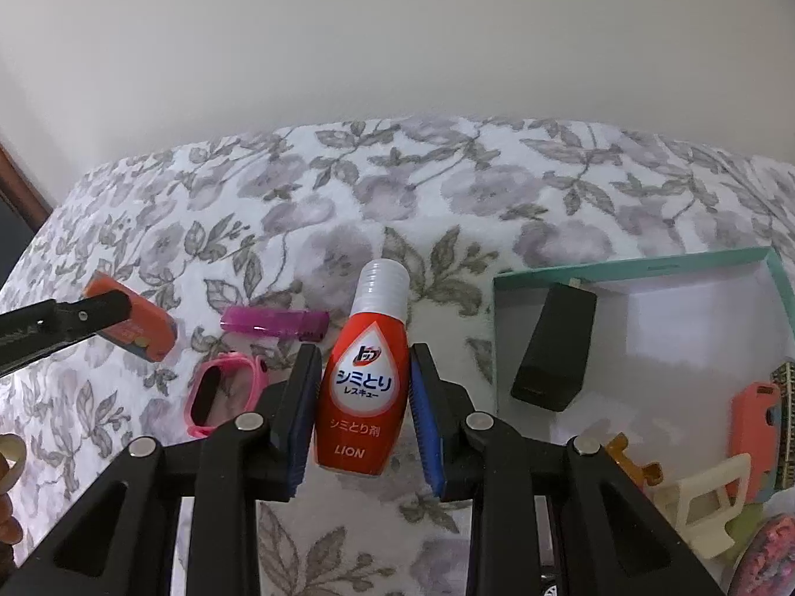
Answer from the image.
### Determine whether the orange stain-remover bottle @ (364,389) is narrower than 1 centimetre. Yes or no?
No.

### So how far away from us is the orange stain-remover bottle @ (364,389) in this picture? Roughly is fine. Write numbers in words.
Ten centimetres.

